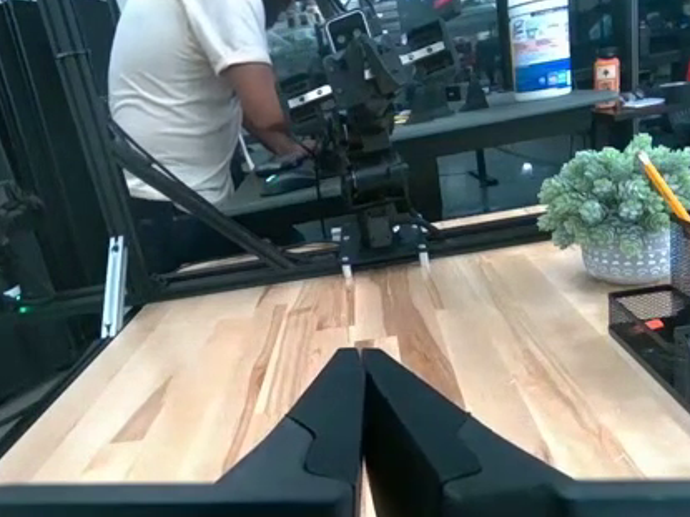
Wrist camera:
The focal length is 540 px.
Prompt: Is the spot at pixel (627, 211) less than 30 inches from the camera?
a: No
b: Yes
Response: b: Yes

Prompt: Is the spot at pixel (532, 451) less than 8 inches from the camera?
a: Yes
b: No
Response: b: No

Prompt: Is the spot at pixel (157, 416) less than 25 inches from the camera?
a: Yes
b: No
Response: a: Yes

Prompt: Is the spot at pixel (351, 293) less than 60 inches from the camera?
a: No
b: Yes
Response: b: Yes

